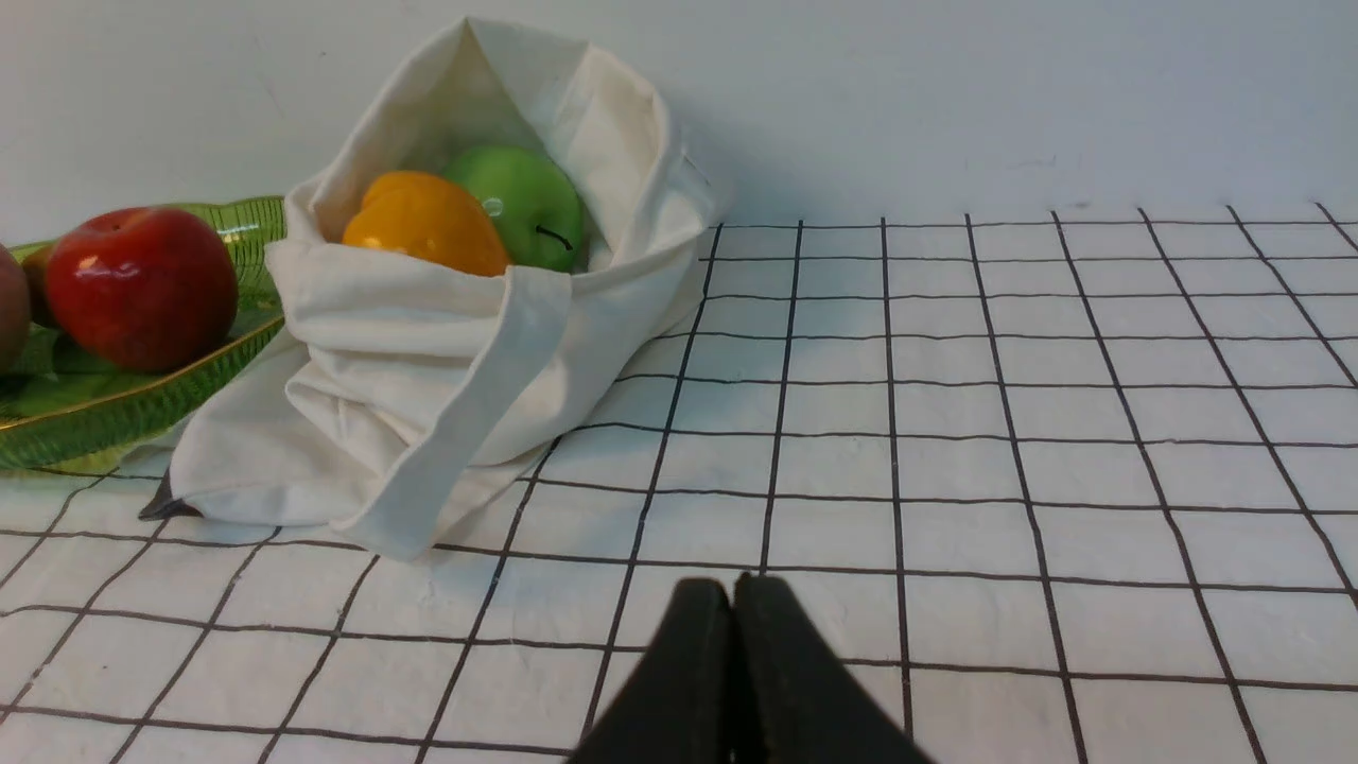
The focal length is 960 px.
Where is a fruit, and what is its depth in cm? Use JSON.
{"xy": [424, 224], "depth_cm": 39.5}
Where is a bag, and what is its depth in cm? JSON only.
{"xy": [424, 362], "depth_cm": 37.7}
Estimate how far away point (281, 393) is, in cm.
39.5
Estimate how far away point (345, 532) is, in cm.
30.1
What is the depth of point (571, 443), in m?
0.40
